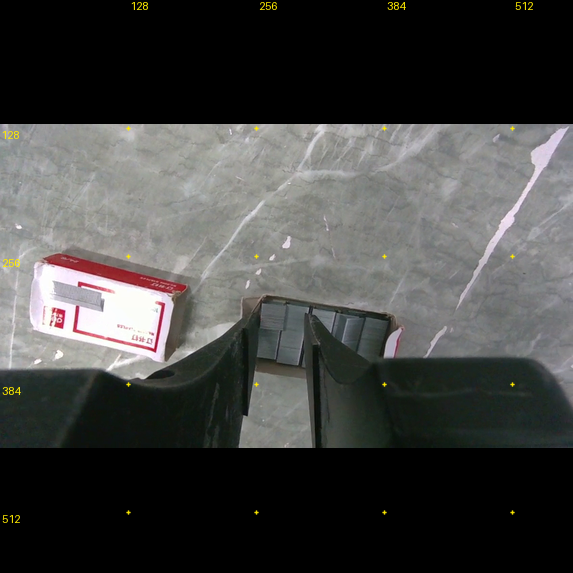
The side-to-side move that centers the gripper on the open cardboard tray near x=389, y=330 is 5.9 cm to the right.
